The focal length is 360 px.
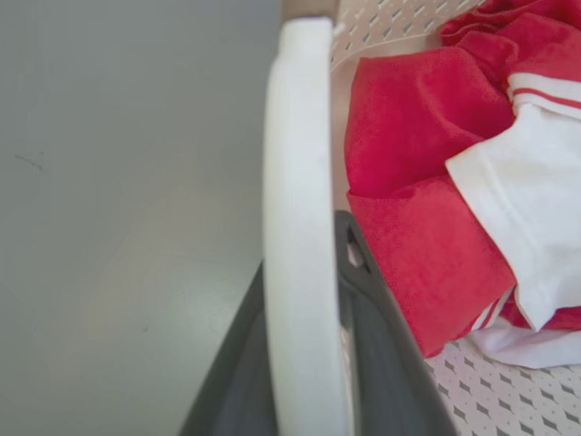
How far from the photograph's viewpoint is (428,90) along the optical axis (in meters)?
0.145

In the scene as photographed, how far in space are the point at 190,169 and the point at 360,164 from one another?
0.369 ft

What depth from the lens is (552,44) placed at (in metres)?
0.143

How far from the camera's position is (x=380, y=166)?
157 millimetres

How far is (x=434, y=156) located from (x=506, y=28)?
0.240ft

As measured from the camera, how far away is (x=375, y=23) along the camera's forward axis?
15.7cm

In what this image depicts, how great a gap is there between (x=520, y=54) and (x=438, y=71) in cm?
4.0

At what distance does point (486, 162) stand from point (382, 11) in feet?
0.263

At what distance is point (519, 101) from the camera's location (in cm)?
13.6

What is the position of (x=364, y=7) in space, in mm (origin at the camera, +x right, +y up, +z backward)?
(31, 89, -145)

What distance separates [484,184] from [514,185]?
0.014m

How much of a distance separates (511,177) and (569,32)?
0.071 metres

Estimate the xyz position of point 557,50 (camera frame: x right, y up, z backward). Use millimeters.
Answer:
(114, 71, -141)

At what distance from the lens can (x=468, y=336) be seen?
0.191 m

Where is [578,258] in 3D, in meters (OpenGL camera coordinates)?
(0.134, -0.019, -0.158)

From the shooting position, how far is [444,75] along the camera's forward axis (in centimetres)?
14.3

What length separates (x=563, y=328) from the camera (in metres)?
0.184

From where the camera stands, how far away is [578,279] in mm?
164
